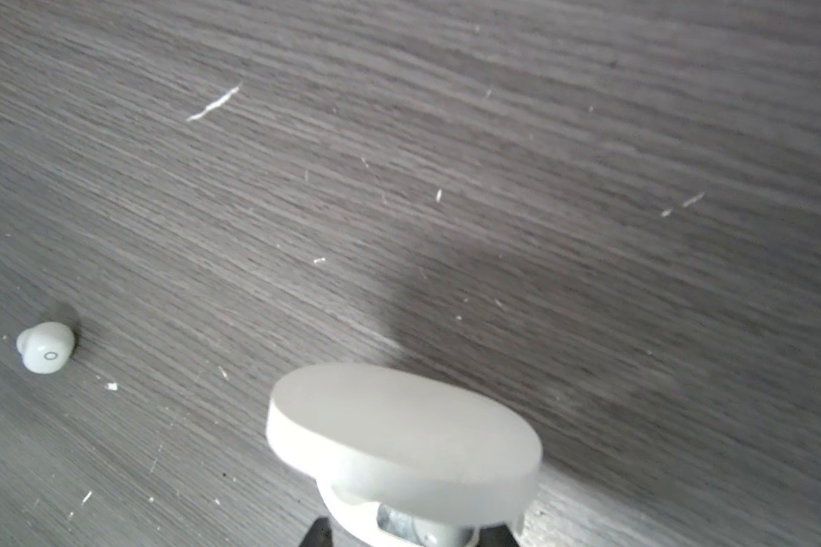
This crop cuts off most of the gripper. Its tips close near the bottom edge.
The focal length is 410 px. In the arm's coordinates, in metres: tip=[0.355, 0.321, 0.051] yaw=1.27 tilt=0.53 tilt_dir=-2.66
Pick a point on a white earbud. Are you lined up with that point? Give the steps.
White earbud: pixel (45, 343)
Spot straight below the gripper: (447, 469)
Offset right in the picture ≈ -0.163 m
Offset up in the picture ≈ 0.028 m
Picture right, in the arm's axes = (cos(yaw), sin(yaw)) = (cos(1.27), sin(1.27)) = (0.296, 0.955)
Picture up, in the arm's axes = (-sin(yaw), cos(yaw)) = (-0.955, 0.296)
Move = offset right × picture right + offset up × picture up = -0.163 × (0.296, 0.955) + 0.028 × (-0.955, 0.296) = (-0.075, -0.147) m
Target = tip + move = (0.355, 0.321) + (-0.075, -0.147) = (0.280, 0.174) m
Distance to move = √((-0.075)² + (-0.147)²) = 0.165 m
Lined up (within 0.02 m)? 0.165 ≥ 0.02, so no
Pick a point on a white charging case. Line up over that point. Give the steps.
White charging case: pixel (421, 458)
Spot straight below the gripper: (447, 469)
Offset right in the picture ≈ 0.010 m (as if seen from straight overhead; perspective puts the point's pixel left of the landing spot)
Offset up in the picture ≈ 0.027 m
Picture right, in the arm's axes = (cos(yaw), sin(yaw)) = (cos(1.27), sin(1.27)) = (0.296, 0.955)
Picture up, in the arm's axes = (-sin(yaw), cos(yaw)) = (-0.955, 0.296)
Move = offset right × picture right + offset up × picture up = 0.010 × (0.296, 0.955) + 0.027 × (-0.955, 0.296) = (-0.023, 0.018) m
Target = tip + move = (0.355, 0.321) + (-0.023, 0.018) = (0.332, 0.339) m
Distance to move = √((-0.023)² + 0.018²) = 0.029 m
Already lined up (within 0.02 m)? 0.029 ≥ 0.02, so no
